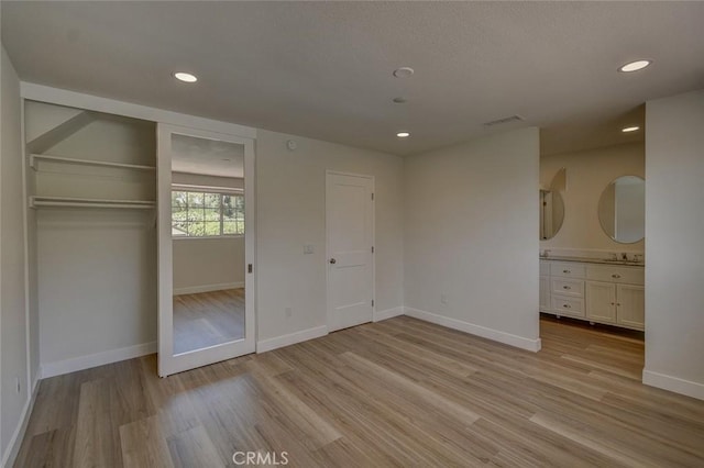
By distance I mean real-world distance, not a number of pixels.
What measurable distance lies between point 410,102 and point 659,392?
332cm

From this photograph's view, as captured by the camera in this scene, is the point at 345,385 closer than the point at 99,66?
No

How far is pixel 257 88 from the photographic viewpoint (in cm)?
255

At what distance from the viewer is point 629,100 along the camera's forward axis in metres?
2.80

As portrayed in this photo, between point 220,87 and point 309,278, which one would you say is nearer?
point 220,87

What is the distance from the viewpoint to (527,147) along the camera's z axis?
363cm

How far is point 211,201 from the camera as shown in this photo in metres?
3.36

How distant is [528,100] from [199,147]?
3.23 meters

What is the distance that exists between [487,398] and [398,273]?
8.69ft

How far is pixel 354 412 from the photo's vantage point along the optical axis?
8.11 feet

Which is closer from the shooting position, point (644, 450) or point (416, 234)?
point (644, 450)

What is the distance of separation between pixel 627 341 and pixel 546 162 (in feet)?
9.29

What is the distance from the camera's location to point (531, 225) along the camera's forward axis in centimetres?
361

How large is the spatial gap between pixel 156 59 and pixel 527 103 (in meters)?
3.01

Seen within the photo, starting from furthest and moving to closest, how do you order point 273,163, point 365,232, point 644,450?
point 365,232 > point 273,163 > point 644,450

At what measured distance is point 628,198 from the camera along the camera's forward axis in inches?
176

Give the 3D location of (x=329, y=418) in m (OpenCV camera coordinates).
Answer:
(-0.17, 1.41, 2.40)

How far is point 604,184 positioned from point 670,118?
2115 mm

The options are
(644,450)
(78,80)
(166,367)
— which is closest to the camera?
(644,450)

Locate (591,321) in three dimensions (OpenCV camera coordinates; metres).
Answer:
(3.33, 1.22, 4.39)

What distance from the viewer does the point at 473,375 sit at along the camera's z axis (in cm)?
306

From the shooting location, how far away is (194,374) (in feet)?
10.3

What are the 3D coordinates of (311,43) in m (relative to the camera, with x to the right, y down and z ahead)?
(-0.24, -1.16, 1.91)
